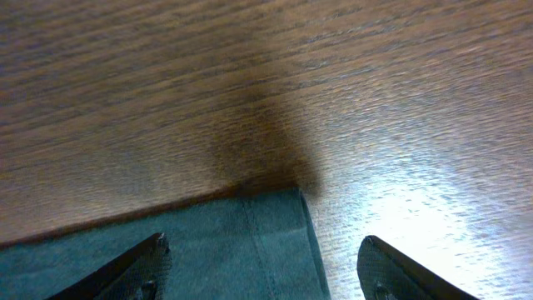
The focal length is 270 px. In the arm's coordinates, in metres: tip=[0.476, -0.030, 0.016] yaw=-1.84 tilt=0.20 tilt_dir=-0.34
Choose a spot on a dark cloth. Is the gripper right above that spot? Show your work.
Dark cloth: pixel (245, 251)
Spot straight below the gripper: (263, 218)
Gap right in the image ~ -0.008 m
Gap up in the image ~ -0.017 m
Image right, in the arm's axes = (cos(yaw), sin(yaw)) = (cos(-1.84), sin(-1.84)) = (-0.266, -0.964)
Image up, in the arm's axes = (-sin(yaw), cos(yaw)) = (0.964, -0.266)
Move = gap right * image right + gap up * image up = -0.008 * (-0.266, -0.964) + (-0.017) * (0.964, -0.266) = (-0.014, 0.012) m
Goal = tip + move = (0.476, -0.030) + (-0.014, 0.012) = (0.462, -0.018) m
Distance to move = sqrt((-0.014)**2 + 0.012**2) = 0.018 m
Lined up (within 0.02 m)? 0.018 < 0.02, so yes
